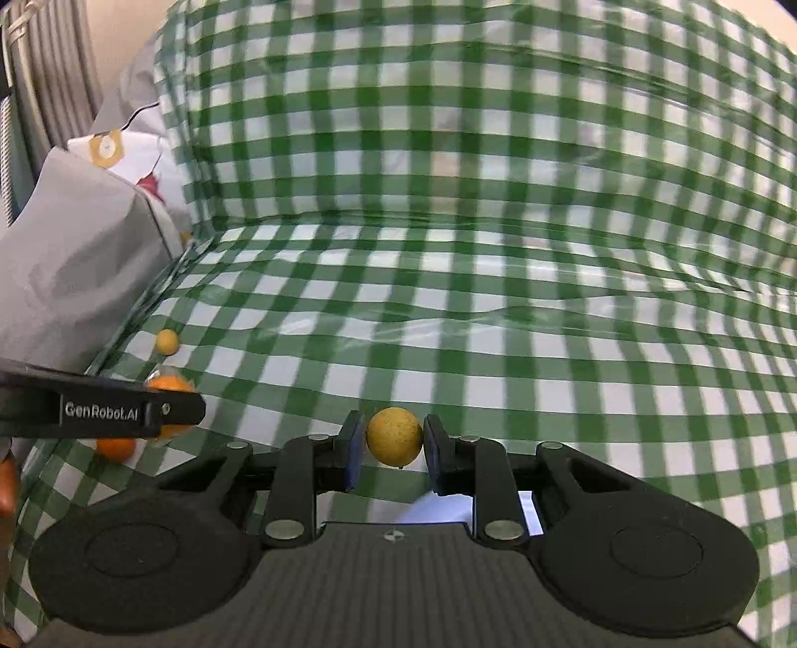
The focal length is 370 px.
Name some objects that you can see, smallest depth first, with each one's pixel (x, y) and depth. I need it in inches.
1. orange fruit: [117, 450], 9.8 in
2. green checkered tablecloth: [573, 222], 17.6 in

